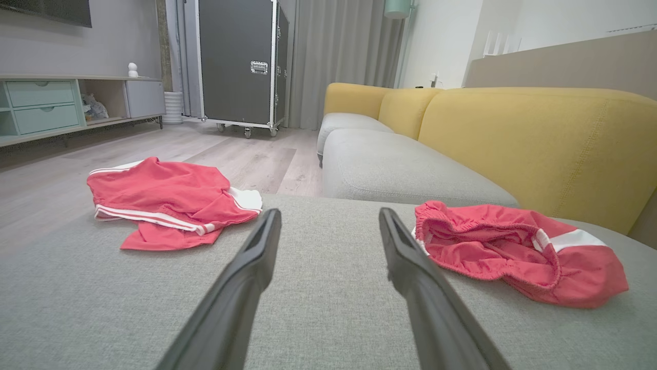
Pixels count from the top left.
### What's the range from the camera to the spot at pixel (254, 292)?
76 mm.

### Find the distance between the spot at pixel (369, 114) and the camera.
2814 mm.

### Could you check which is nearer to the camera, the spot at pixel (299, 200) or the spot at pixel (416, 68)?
The spot at pixel (299, 200).

